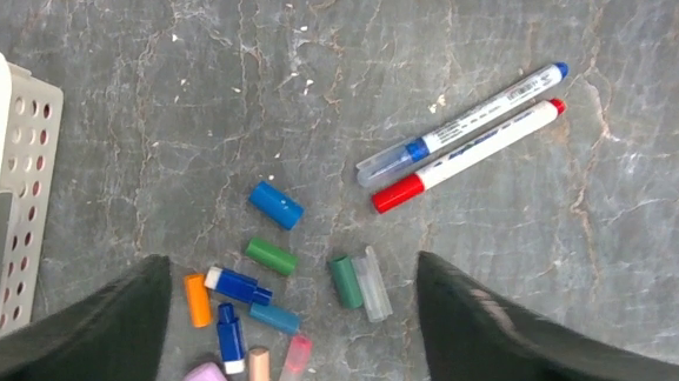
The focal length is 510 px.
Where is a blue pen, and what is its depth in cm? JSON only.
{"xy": [379, 171], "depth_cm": 29.6}
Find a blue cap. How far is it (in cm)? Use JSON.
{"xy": [267, 199], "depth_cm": 29.3}
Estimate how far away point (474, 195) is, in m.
0.304
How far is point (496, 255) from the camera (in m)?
0.307
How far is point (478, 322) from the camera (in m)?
0.097
